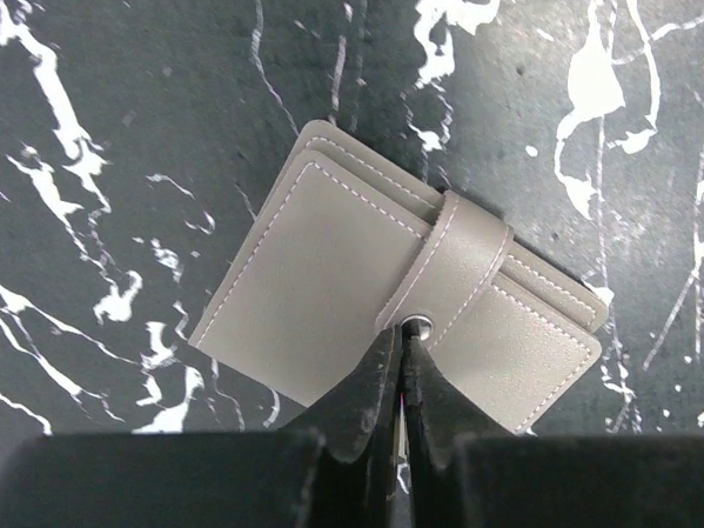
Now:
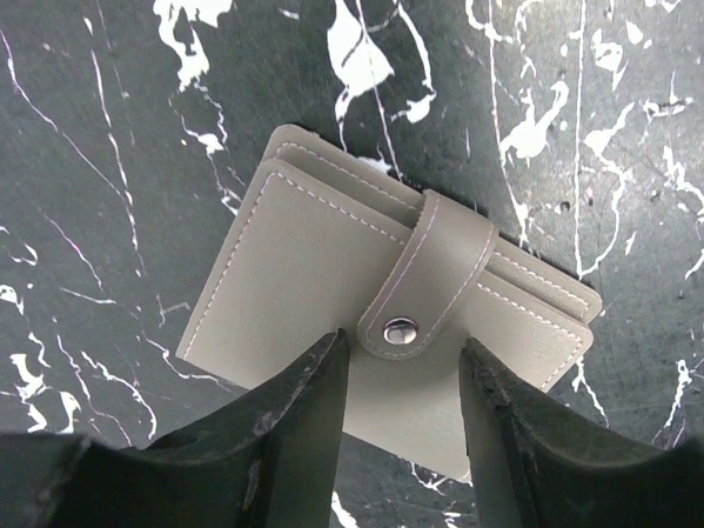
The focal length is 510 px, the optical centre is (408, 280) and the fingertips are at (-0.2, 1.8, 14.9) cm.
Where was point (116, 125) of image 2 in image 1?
[342, 109]
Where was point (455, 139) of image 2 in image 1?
[660, 173]
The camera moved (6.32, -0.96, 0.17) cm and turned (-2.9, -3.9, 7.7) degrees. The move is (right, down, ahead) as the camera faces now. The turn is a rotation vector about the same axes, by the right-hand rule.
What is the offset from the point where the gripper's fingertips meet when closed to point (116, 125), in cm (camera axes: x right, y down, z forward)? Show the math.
In image 1: (342, 109)
Lens distortion: small
Without the rotation = (342, 109) rotated by (2.9, 3.9, -7.7) degrees = (352, 90)
Shift in x = 352 - 116 = 236 px
Pixels from centre = 352 - 408 = -56 px
Depth = (focal length * move right - pixels from centre * move ahead) / shift = (510 * 6.32 - (-56) * 0.17) / 236 = (3223.2 - (-9.52)) / 236 = 3232.72 / 236 = 13.7 cm
Right of the camera = (x - centre x) * depth / focal length = (116 - 408) * 13.7 / 510 = -7.8 cm
Down from the camera = (y - centre y) * depth / focal length = (125 - 280) * 13.7 / 510 = -4.2 cm
From the fingertips = (right, down, depth) - fingertips = (-7.8, -4.2, 13.7) - (-0.2, 1.8, 14.9) = (-7.6, -6.0, -1.2) cm
Between the fingers? no
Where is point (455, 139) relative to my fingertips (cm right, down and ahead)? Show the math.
In image 1: (660, 173)
Lens distortion: small
Without the rotation = (660, 173) rotated by (2.9, 3.9, -7.7) degrees = (689, 104)
Shift in x = 689 - 455 = 234 px
Pixels from centre = 689 - 408 = 281 px
Depth = (focal length * move right - pixels from centre * move ahead) / shift = (510 * 6.32 - 281 * 0.17) / 234 = (3223.2 - 47.77) / 234 = 3175.43 / 234 = 13.6 cm
Right of the camera = (x - centre x) * depth / focal length = (455 - 408) * 13.6 / 510 = 1.3 cm
Down from the camera = (y - centre y) * depth / focal length = (139 - 280) * 13.6 / 510 = -3.8 cm
From the fingertips = (right, down, depth) - fingertips = (1.3, -3.8, 13.6) - (-0.2, 1.8, 14.9) = (1.5, -5.6, -1.3) cm
Between the fingers? no
